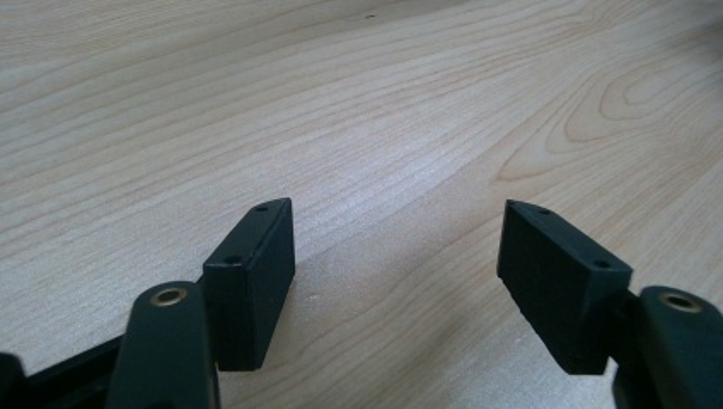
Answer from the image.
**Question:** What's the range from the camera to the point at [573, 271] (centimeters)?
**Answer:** That's 7.0 cm.

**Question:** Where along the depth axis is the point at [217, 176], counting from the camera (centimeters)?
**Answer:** The camera is 12.7 cm from the point at [217, 176].

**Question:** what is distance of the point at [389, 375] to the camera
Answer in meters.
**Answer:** 0.108 m, roughly.

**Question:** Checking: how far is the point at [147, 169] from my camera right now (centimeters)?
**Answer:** The point at [147, 169] sits about 12.5 cm away.

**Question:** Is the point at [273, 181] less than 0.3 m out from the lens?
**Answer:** Yes.

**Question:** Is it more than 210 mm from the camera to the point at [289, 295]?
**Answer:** No.

